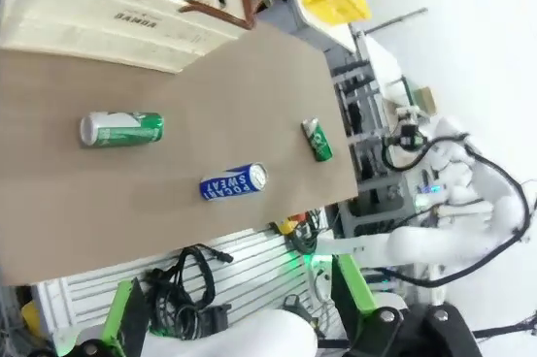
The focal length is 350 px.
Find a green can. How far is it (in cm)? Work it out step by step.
Location: (314, 132)
Endpoints: (308, 119), (326, 160)
Size in pixels = √((326 - 308)² + (160 - 119)²) = 45 px
Physical size ≈ 13.9 cm
Distance = focal length · physical size / size in pixels = 350 · 13.9 / 45 = 108.1 cm
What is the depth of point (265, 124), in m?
0.905
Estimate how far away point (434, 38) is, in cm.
358.4
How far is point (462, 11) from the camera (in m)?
3.262
